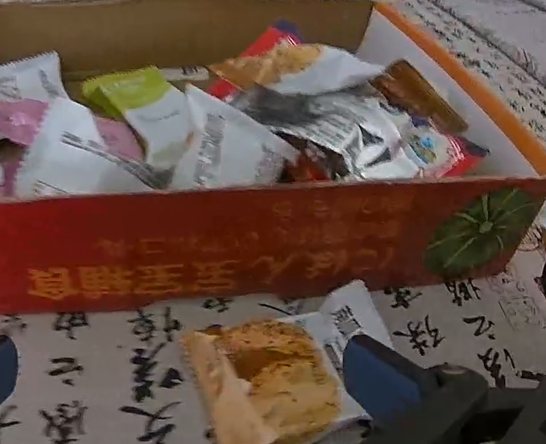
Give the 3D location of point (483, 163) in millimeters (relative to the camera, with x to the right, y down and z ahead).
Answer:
(115, -30, 259)

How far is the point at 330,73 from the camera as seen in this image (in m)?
0.240

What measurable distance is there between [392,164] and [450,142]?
0.127 feet

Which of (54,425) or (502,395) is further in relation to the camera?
(54,425)

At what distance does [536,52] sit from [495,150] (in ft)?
1.304

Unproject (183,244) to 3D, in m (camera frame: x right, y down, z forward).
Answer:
(-0.032, 0.008, 0.184)

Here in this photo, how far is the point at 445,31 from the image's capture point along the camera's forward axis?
563 mm

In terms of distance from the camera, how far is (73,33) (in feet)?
1.083

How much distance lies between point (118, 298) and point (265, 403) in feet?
0.246

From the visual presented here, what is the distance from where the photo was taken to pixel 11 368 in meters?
0.115

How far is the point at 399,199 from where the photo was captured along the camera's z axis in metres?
0.194

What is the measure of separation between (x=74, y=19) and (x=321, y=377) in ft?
0.950

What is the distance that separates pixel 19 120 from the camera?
0.219 metres

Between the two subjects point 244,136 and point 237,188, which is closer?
point 237,188

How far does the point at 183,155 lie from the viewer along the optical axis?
20.9cm

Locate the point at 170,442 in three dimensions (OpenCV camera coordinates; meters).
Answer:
(-0.035, 0.080, 0.170)

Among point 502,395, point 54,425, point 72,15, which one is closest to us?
point 502,395

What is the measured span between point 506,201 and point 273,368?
0.125m

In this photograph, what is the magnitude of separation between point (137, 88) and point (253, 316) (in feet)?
0.560

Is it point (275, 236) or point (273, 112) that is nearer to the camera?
point (275, 236)

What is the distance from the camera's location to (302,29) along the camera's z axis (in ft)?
1.218

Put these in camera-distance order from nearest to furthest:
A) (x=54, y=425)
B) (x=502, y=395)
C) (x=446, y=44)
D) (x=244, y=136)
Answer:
(x=502, y=395), (x=54, y=425), (x=244, y=136), (x=446, y=44)

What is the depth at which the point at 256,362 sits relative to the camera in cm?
18.8
